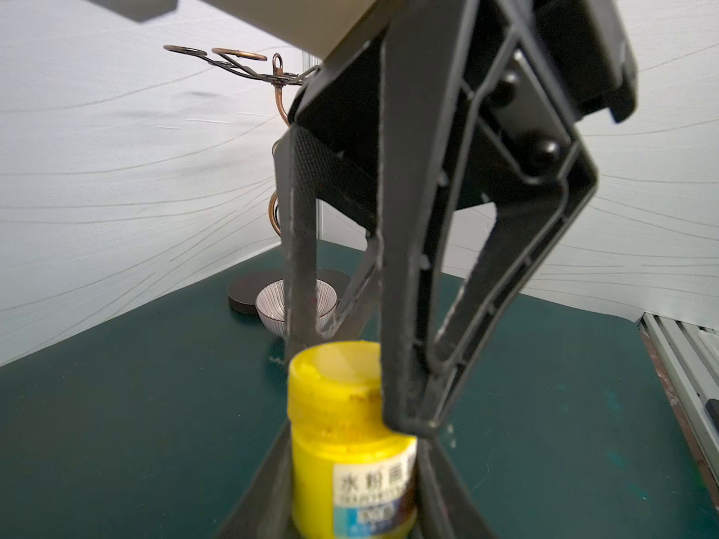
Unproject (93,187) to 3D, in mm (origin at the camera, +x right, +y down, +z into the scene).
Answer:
(-365, -106, 410)

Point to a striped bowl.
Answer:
(273, 308)

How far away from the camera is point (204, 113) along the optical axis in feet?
1.697

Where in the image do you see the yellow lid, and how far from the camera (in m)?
[334, 378], 0.073 m

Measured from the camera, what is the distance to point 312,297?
0.104 meters

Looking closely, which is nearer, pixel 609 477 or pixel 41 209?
pixel 609 477

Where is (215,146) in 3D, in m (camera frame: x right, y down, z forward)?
(-0.264, -0.213, 0.550)

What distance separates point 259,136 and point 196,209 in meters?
0.196

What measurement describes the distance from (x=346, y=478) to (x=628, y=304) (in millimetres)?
662

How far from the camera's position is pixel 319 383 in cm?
7.2

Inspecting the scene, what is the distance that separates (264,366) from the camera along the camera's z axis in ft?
1.267

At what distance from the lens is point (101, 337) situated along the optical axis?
1.370 ft

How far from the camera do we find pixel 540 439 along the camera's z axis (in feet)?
1.021

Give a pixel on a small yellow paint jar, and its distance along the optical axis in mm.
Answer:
(351, 467), 68 mm

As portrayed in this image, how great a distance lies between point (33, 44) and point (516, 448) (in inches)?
25.96

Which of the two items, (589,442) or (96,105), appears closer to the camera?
(589,442)

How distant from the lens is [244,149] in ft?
1.977

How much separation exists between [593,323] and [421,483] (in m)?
0.560

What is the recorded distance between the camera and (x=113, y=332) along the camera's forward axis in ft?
1.405

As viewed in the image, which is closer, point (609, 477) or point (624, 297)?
point (609, 477)
